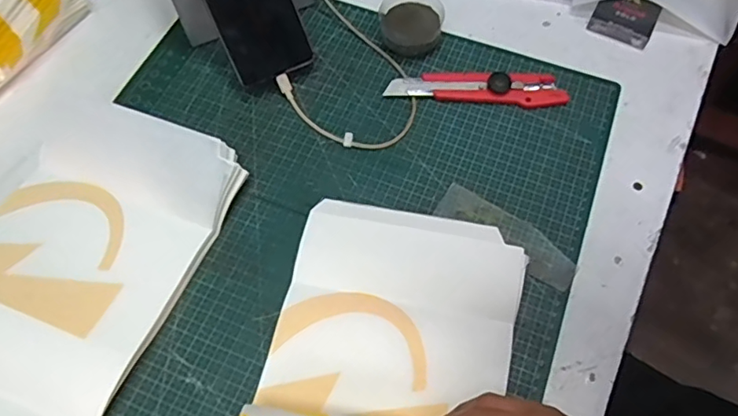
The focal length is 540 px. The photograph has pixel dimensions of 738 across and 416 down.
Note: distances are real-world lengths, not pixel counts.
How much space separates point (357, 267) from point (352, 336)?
0.05m

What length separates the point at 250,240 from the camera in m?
0.46

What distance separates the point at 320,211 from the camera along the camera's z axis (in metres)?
0.45

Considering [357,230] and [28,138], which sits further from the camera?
[28,138]

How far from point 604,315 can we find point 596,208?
9.5cm

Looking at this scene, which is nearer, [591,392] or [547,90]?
[591,392]

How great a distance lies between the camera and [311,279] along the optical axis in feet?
1.40

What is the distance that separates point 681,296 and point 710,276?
83 millimetres

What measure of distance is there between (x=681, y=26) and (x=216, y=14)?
1.514 ft

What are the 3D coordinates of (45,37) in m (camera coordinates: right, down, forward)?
(-0.327, -0.173, 0.558)

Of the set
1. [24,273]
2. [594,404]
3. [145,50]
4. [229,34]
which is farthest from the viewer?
[145,50]

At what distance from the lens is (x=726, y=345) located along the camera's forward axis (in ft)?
3.49

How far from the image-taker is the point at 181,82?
538mm

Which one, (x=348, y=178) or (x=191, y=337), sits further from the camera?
(x=348, y=178)

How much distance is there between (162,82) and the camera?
53.8 cm

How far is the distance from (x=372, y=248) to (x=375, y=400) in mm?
114

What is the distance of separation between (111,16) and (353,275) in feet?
1.31

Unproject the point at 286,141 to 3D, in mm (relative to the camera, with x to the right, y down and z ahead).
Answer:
(-76, -61, 499)

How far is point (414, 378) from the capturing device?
38.9 centimetres

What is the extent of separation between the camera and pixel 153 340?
0.42m

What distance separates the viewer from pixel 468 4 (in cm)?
57.2

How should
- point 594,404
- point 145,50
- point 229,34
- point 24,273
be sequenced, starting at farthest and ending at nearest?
point 145,50 > point 229,34 > point 24,273 > point 594,404

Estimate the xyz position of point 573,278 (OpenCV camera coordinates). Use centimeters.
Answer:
(16.6, 5.7, 43.1)
